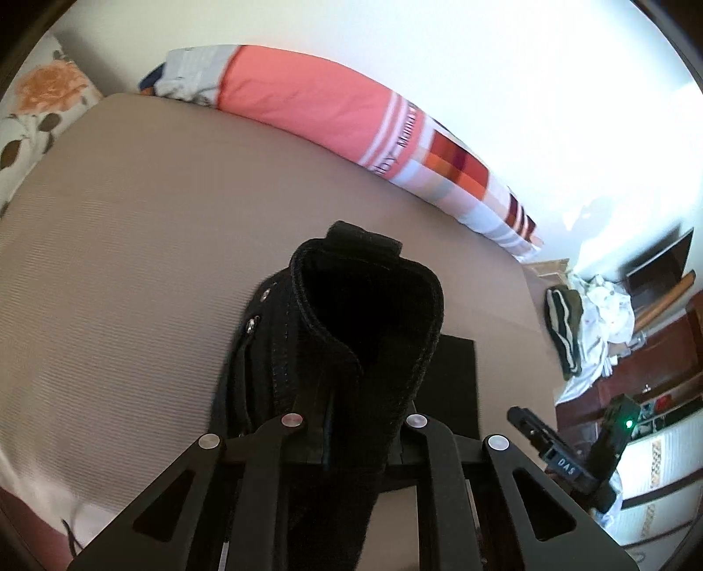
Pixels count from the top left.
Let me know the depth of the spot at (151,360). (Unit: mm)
Relative to the camera, the spot at (151,360) sits at a depth of 182 mm.
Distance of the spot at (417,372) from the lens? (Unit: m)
From the viewpoint of this photo, the spot at (417,372) is 0.083 m away.
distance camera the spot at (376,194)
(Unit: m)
The camera sees the spot at (376,194) at a depth of 0.462 m.
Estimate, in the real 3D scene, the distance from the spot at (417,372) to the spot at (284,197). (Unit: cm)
Taking depth into account, the spot at (417,372) and the spot at (284,197) are 32.5 cm apart.
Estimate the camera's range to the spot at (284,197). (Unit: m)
From the lens, the spot at (284,197) is about 0.343 m away.
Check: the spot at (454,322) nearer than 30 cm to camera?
No
